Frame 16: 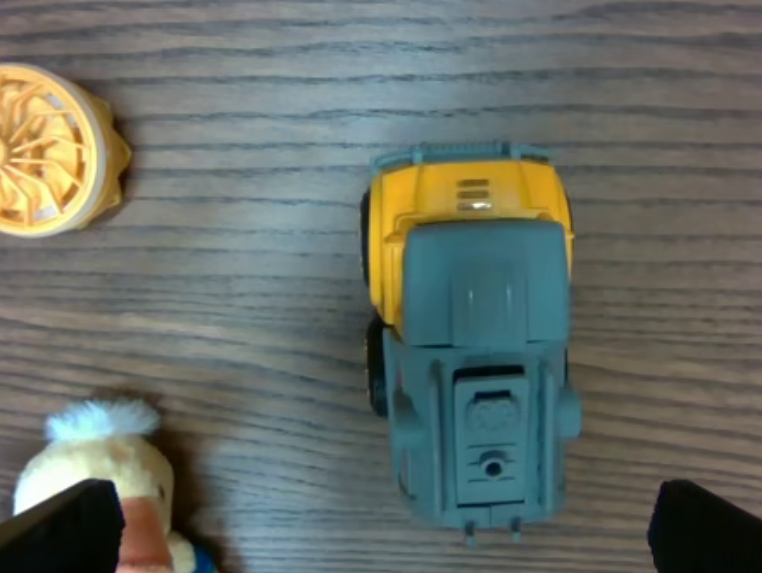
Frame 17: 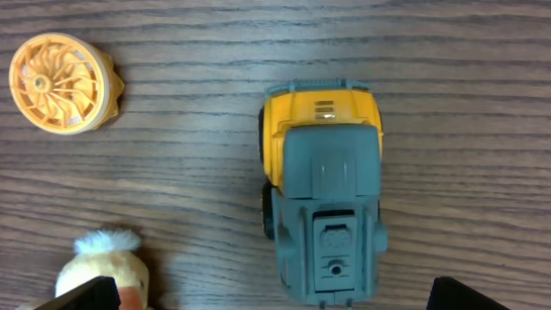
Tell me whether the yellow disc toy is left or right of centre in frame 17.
Left
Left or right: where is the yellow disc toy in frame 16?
Left
